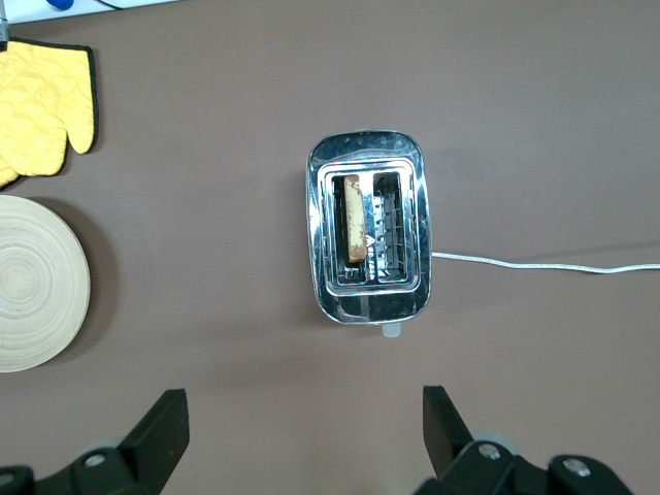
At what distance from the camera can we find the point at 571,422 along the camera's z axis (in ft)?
2.26

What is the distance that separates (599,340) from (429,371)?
297mm

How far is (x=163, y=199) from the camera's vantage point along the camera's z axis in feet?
2.29

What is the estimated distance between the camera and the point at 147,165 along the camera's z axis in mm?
698

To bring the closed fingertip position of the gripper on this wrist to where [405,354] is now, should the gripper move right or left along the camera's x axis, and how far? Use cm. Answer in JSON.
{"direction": "right", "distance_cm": 13.9}

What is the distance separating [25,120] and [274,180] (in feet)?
1.43

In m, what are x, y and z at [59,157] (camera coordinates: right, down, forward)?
(-0.474, -0.160, 0.687)

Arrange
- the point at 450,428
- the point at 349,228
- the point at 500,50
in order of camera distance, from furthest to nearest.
the point at 500,50
the point at 349,228
the point at 450,428

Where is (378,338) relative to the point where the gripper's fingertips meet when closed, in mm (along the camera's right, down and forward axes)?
(92, 96, 532)

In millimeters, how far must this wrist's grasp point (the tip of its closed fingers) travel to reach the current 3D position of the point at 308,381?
567

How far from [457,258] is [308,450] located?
0.43 meters

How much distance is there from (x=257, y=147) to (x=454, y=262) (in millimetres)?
393

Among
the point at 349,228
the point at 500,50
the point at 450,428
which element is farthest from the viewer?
the point at 500,50

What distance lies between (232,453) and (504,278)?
57.2cm

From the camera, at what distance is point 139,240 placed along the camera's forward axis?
704 mm

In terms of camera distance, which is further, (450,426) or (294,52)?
(294,52)

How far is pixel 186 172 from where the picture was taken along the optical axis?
0.70 m

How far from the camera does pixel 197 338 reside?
70.8 cm

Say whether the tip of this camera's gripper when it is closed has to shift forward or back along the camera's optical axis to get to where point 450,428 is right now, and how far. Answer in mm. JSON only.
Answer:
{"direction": "back", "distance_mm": 46}

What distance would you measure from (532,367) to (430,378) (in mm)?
177

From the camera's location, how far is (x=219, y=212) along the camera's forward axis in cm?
69.7

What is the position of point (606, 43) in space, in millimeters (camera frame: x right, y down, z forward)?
(459, -343, 661)

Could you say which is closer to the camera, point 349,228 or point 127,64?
point 349,228

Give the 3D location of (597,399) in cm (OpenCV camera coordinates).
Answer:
(46.0, 26.1, 68.6)

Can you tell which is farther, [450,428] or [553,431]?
[553,431]

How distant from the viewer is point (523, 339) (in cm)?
68.6

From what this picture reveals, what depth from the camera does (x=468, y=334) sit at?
2.261 feet
